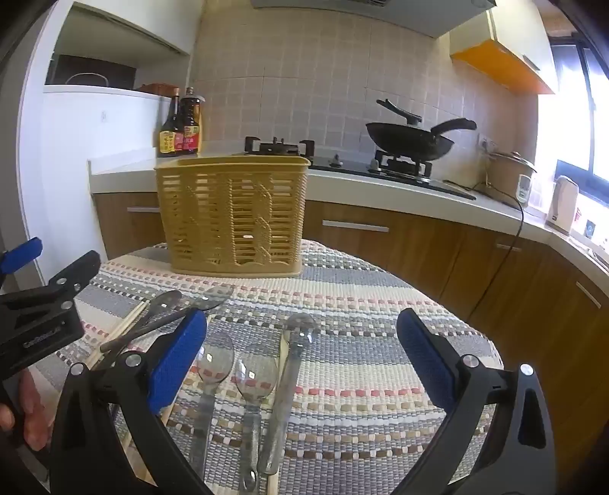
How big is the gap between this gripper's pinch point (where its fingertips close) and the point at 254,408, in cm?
9.3

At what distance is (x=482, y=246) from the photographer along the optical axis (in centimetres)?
49.1

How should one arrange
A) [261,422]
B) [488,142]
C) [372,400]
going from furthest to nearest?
[488,142]
[372,400]
[261,422]

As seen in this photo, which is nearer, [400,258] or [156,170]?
[156,170]

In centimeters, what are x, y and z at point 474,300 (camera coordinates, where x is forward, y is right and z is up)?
(57.3, 52.8, -16.3)

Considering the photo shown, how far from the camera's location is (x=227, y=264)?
11.19 inches

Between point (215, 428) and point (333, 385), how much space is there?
10.1 centimetres

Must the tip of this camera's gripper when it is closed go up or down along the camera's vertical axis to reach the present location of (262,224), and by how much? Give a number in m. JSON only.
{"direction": "up", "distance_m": 0.064}

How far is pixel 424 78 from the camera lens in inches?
29.71

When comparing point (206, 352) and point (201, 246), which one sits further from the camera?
point (201, 246)

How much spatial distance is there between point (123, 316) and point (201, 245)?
13.4 centimetres

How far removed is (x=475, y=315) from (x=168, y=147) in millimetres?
1208

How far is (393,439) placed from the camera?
11.9cm

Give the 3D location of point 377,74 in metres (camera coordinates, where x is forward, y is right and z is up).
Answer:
(0.772, 0.316, 0.750)

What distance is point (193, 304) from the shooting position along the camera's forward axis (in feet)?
0.782

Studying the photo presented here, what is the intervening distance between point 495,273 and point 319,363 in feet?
2.145

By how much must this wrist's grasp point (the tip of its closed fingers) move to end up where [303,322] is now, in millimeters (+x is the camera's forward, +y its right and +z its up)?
(104, -1, -40)

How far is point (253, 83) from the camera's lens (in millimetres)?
802

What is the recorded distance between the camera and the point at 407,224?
473 millimetres

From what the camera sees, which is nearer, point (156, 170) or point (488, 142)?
point (156, 170)

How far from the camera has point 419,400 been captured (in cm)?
14.9

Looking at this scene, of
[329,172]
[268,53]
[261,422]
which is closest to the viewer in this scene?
[261,422]

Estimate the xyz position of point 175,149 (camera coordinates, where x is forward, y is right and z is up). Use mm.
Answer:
(696, -462, 353)

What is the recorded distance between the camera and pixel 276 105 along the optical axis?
0.850m

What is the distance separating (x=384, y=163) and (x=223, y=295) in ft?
2.232

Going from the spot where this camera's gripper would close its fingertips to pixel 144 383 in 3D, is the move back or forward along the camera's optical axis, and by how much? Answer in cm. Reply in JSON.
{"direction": "back", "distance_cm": 7.6}

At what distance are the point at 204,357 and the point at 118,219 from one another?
0.519 metres
